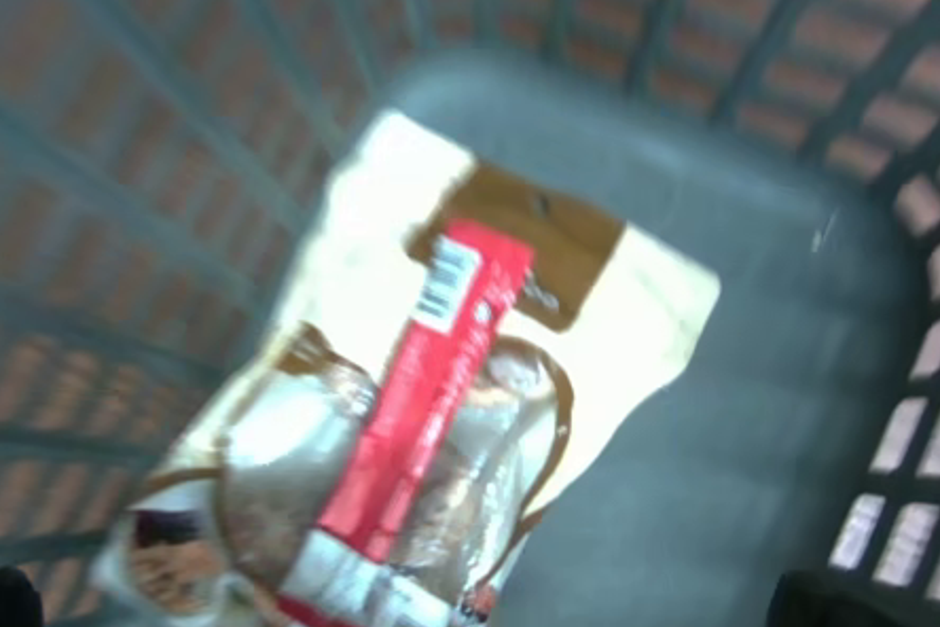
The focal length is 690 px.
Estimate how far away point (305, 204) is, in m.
0.273
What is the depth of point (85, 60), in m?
0.158
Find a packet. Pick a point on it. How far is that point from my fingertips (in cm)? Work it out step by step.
Where the fingertips would meet: at (384, 608), depth ≈ 9.5 cm
Packet: at (598, 329), depth ≈ 25.7 cm
Forward = object depth − fingertip depth = 25.7 − 9.5 = 16.2 cm
Right of the fingertips ≈ 7.8 cm
Down from the fingertips ≈ -4.7 cm
Total distance = √(forward² + right² + down²) = √(16.2² + 7.8² + (-4.7)²) = 18.6 cm
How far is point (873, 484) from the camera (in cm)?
23.4
